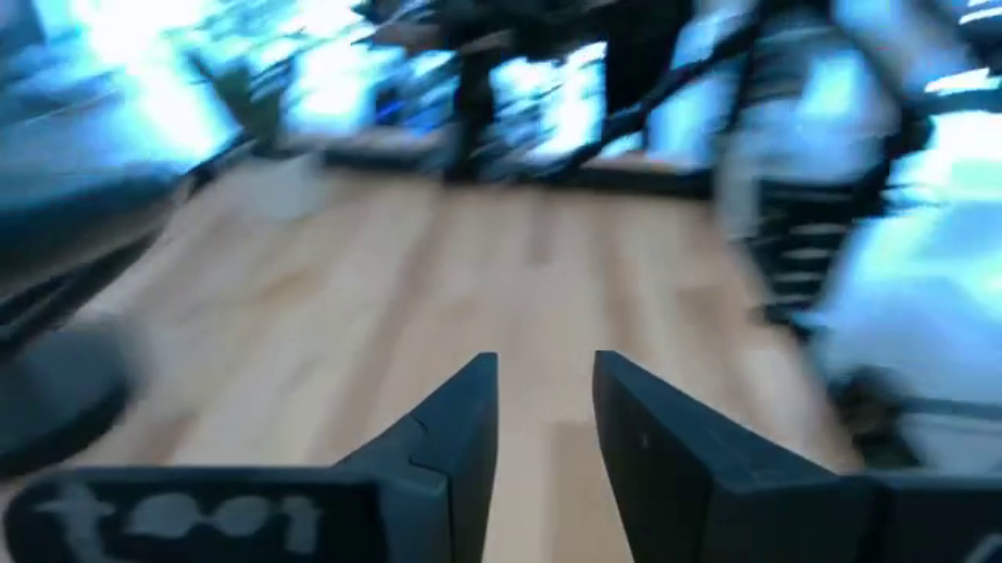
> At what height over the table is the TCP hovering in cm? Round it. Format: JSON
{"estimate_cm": 24}
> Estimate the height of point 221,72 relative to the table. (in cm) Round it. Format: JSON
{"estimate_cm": 18}
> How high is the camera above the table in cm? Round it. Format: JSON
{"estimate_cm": 32}
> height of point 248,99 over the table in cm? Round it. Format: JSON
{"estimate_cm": 15}
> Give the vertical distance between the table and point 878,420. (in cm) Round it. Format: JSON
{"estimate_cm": 3}
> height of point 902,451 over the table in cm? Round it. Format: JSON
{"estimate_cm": 3}
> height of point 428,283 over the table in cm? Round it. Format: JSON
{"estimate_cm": 0}
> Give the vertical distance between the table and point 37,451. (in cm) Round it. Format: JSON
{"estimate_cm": 2}
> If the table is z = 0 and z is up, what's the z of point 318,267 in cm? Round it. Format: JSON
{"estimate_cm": 0}
